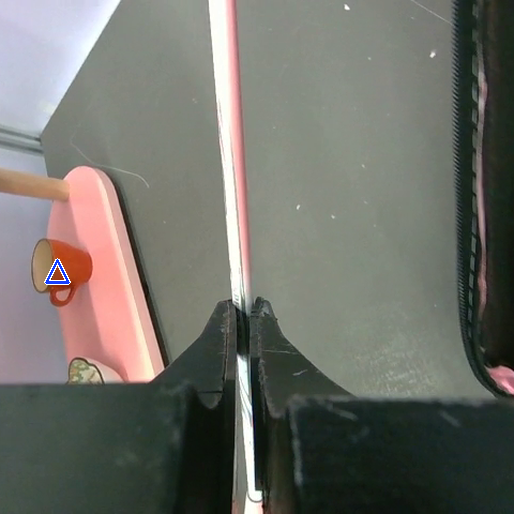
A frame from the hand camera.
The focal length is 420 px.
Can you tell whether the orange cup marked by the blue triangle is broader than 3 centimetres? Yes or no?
yes
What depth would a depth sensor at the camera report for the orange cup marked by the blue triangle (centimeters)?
48.4
